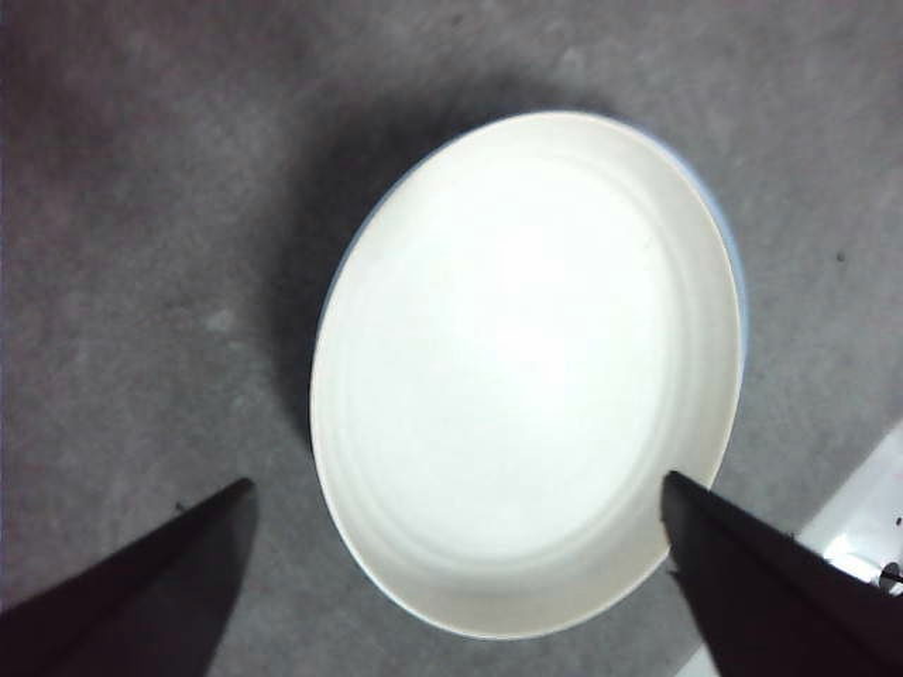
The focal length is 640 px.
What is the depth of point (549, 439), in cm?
28.8
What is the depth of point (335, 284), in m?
0.203
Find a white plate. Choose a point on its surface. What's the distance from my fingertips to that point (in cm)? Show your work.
Where the fingertips would meet: at (467, 493), depth ≈ 12.3 cm
White plate: at (531, 337), depth ≈ 27.4 cm
Ahead = object depth - fingertip depth = 27.4 - 12.3 = 15.1 cm
Right of the fingertips ≈ 2.9 cm
Down from the fingertips ≈ -3.0 cm
Total distance = sqrt(ahead^2 + right^2 + down^2) = sqrt(15.1^2 + 2.9^2 + (-3.0)^2) = 15.7 cm
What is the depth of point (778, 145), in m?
0.324
